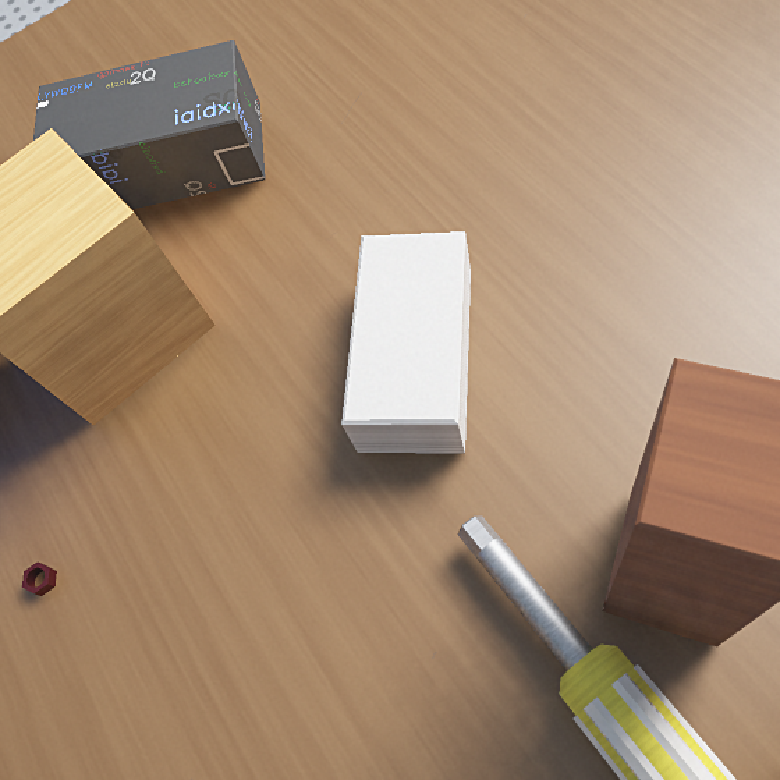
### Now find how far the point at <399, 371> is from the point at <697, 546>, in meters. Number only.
0.123

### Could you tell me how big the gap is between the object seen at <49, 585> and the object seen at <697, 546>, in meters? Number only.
0.185

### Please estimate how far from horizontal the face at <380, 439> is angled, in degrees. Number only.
90

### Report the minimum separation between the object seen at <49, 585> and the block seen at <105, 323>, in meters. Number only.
0.054

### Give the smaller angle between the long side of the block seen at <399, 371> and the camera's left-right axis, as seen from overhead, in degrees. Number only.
86

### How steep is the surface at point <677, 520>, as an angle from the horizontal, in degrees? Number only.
0

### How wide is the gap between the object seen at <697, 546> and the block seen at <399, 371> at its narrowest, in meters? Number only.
0.056

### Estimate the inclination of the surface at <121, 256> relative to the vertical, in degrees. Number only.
0

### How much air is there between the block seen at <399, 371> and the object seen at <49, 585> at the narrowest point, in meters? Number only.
0.114

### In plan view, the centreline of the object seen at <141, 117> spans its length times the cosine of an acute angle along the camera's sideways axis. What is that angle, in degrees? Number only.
7

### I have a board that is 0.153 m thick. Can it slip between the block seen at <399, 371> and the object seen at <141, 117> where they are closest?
No

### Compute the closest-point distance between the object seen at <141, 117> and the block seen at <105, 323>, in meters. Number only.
0.022

